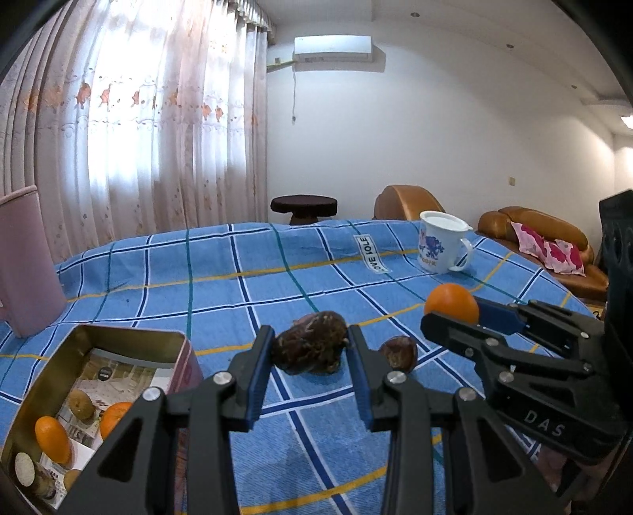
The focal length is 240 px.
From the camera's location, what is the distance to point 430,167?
7.072ft

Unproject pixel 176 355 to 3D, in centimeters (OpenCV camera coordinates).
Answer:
(-12.2, 7.7, 18.9)

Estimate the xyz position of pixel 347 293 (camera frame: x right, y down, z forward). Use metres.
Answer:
(0.054, 0.031, 0.335)

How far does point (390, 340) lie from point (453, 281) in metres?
0.252

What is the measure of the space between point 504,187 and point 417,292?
9.508 ft

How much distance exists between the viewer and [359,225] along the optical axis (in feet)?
1.524

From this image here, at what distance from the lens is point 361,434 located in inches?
5.81

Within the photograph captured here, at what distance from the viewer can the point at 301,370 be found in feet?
0.330

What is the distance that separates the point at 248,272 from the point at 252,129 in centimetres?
213.2

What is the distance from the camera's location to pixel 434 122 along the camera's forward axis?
6.355 feet

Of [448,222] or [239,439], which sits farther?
[448,222]

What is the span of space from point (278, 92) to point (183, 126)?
148.4 cm

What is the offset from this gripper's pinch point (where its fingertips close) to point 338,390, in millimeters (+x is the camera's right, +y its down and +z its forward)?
(25, 67, 57)

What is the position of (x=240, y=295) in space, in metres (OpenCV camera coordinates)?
(-0.095, 0.033, 0.322)

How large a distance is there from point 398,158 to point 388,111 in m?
0.515

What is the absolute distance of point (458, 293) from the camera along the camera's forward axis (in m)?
0.129

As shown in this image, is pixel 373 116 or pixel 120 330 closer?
pixel 120 330

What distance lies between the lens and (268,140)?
2.308m

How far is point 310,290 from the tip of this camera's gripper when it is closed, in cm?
21.0

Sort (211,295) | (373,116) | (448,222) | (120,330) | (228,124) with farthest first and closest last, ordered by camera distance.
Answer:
(373,116) → (228,124) → (448,222) → (211,295) → (120,330)

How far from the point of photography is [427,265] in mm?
416

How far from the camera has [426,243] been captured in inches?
15.77

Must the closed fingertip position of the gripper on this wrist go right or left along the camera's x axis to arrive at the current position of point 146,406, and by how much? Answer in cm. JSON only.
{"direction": "left", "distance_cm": 5.3}

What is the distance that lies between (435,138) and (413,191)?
126.6 centimetres

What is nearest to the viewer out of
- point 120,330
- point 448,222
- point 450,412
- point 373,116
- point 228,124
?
point 450,412

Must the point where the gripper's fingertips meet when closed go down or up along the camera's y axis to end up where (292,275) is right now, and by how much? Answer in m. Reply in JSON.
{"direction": "up", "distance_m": 0.027}

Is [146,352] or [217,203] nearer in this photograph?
[146,352]
